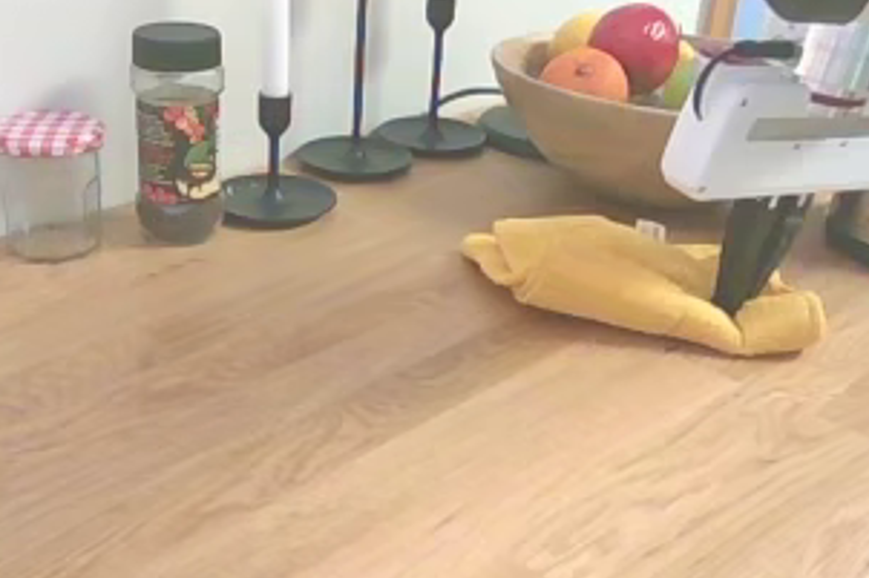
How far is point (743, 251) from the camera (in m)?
0.74
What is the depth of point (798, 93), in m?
0.67
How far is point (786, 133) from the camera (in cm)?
69.0
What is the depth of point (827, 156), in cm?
71.6
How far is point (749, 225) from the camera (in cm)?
73.4
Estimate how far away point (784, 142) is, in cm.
68.9
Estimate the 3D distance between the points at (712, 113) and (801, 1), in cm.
11.6
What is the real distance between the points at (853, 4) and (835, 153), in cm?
19.5
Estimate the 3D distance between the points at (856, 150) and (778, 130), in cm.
8.1
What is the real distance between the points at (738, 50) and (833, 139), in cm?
11.1
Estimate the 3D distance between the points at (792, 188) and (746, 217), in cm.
3.4
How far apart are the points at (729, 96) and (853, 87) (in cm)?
7.8
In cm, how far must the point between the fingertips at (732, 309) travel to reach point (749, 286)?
2.9
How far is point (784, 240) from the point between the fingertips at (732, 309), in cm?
6.1
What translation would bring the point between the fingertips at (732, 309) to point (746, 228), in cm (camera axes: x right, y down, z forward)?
-0.5, -5.4, -4.1
